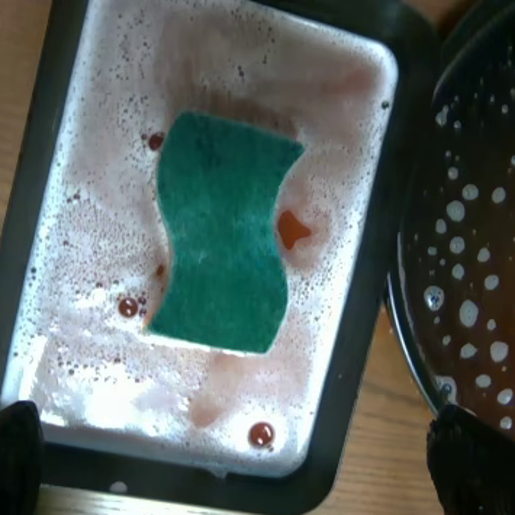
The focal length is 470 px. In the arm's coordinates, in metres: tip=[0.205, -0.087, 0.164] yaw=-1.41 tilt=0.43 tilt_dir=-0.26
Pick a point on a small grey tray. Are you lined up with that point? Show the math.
Small grey tray: pixel (19, 205)
Going straight down, the gripper lands at: (181, 308)
Gap right in the image ≈ -0.082 m
Gap up in the image ≈ 0.053 m
Image right, in the arm's axes = (cos(yaw), sin(yaw)) = (cos(-1.41), sin(-1.41)) = (0.160, -0.987)
Image up, in the arm's axes = (-sin(yaw), cos(yaw)) = (0.987, 0.160)
Move = gap right × image right + gap up × image up = -0.082 × (0.160, -0.987) + 0.053 × (0.987, 0.160) = (0.039, 0.089) m
New position = tip + move = (0.205, -0.087) + (0.039, 0.089) = (0.244, 0.002) m
Distance to move = √(0.039² + 0.089²) = 0.097 m
Lined up (within 0.02 m)? 0.097 ≥ 0.02, so no
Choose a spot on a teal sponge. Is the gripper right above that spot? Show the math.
Teal sponge: pixel (222, 234)
Going straight down, the gripper lands at: (181, 308)
Gap right in the image ≈ 0.020 m
Gap up in the image ≈ 0.038 m
Image right, in the arm's axes = (cos(yaw), sin(yaw)) = (cos(-1.41), sin(-1.41)) = (0.160, -0.987)
Image up, in the arm's axes = (-sin(yaw), cos(yaw)) = (0.987, 0.160)
Move = gap right × image right + gap up × image up = 0.020 × (0.160, -0.987) + 0.038 × (0.987, 0.160) = (0.041, -0.014) m
New position = tip + move = (0.205, -0.087) + (0.041, -0.014) = (0.246, -0.101) m
Distance to move = √(0.041² + (-0.014)²) = 0.043 m
Lined up (within 0.02 m)? 0.043 ≥ 0.02, so no
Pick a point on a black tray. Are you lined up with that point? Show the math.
Black tray: pixel (404, 311)
Going straight down, the gripper lands at: (181, 308)
Gap right in the image ≈ 0.133 m
Gap up in the image ≈ -0.006 m
Image right, in the arm's axes = (cos(yaw), sin(yaw)) = (cos(-1.41), sin(-1.41)) = (0.160, -0.987)
Image up, in the arm's axes = (-sin(yaw), cos(yaw)) = (0.987, 0.160)
Move = gap right × image right + gap up × image up = 0.133 × (0.160, -0.987) + (-0.006) × (0.987, 0.160) = (0.015, -0.132) m
New position = tip + move = (0.205, -0.087) + (0.015, -0.132) = (0.220, -0.219) m
Distance to move = √(0.015² + (-0.132)²) = 0.133 m
Lined up (within 0.02 m)? 0.133 ≥ 0.02, so no
